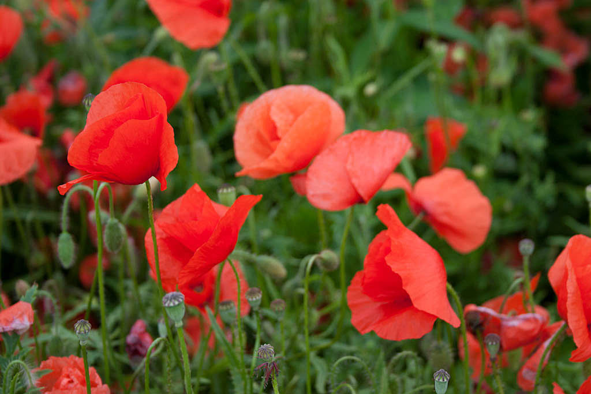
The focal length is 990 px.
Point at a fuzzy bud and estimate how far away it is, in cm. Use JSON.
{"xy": [66, 249], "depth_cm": 57.8}
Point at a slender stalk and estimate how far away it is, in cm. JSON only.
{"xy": [101, 284], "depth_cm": 52.7}
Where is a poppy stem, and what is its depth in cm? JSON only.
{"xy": [157, 267], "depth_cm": 49.1}
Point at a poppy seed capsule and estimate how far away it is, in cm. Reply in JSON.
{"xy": [174, 306], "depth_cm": 44.5}
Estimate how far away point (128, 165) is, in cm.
46.6
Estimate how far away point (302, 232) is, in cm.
74.7
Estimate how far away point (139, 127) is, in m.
0.459
